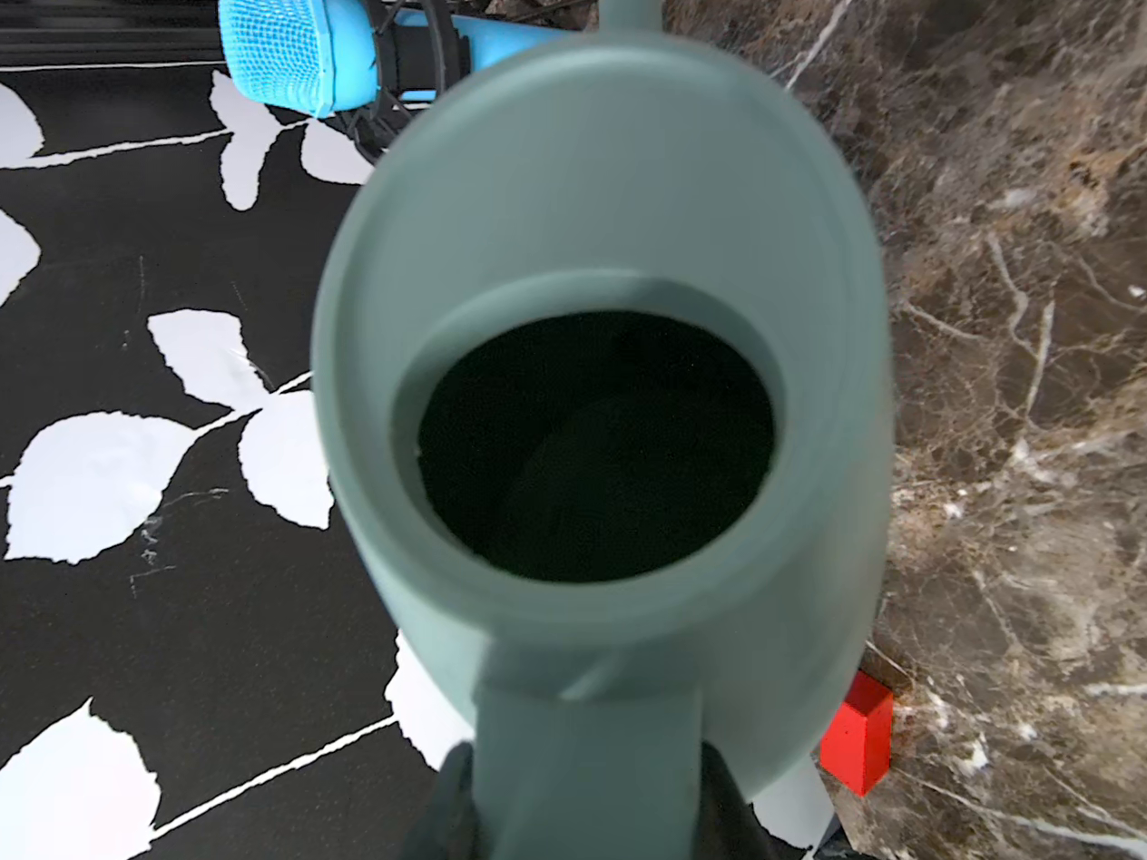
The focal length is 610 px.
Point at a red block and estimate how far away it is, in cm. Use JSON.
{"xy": [857, 741], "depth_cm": 34.8}
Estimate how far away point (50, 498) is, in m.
0.352
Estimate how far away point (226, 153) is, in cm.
46.3
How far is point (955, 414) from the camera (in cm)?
27.8
